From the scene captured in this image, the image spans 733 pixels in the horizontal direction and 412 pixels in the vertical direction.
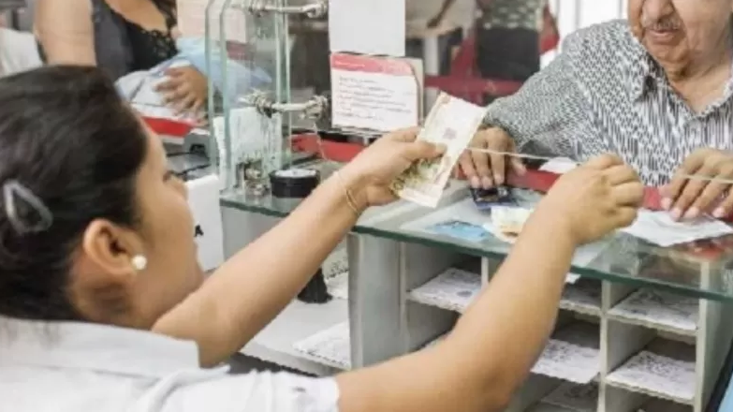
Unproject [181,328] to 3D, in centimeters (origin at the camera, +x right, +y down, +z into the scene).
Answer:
(-20, 13, 112)

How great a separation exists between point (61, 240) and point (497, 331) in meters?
0.37

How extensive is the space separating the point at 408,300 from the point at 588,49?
516 mm

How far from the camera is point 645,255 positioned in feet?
3.48

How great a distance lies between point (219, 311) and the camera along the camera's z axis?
117 cm

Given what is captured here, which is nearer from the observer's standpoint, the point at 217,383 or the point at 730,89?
the point at 217,383

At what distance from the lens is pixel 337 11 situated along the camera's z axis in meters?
1.29

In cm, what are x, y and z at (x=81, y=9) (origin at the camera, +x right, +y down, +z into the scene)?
(-57, -39, 208)

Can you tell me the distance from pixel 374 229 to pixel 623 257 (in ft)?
0.96

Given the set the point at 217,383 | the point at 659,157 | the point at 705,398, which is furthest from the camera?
the point at 659,157

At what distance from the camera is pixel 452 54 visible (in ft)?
4.18

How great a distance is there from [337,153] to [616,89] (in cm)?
43

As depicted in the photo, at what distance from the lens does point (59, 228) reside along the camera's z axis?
0.86 metres

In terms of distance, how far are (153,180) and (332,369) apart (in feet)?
1.66

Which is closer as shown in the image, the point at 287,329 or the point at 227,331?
the point at 227,331

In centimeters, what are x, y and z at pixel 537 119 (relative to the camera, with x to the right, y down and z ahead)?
(23, -12, 138)

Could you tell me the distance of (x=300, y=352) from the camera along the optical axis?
140 cm

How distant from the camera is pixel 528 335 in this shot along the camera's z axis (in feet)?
2.98

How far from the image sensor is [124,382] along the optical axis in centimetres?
89

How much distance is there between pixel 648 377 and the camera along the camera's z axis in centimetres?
116

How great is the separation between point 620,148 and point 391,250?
1.22 feet

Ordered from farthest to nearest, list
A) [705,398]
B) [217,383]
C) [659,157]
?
1. [659,157]
2. [705,398]
3. [217,383]
